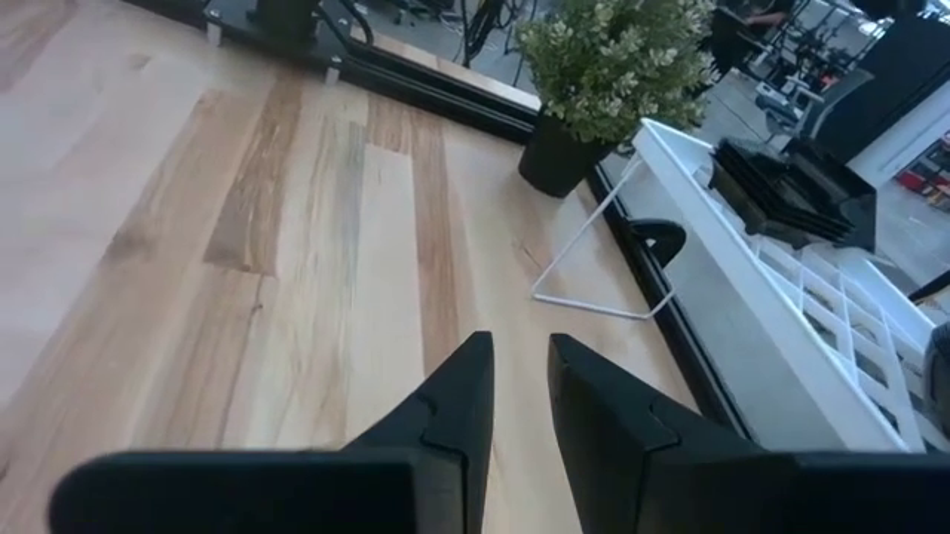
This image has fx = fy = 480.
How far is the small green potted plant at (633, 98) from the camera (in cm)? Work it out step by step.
True span ≈ 13.0 cm
Endpoints: (541, 98), (696, 98)
Span in the image = 696 - 541 = 155 px
Distance = focal length · true span / span in the image = 480 · 13.0 / 155 = 40.3 cm
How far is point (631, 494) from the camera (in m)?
0.06
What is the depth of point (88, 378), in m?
0.20
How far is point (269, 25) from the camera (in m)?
0.44
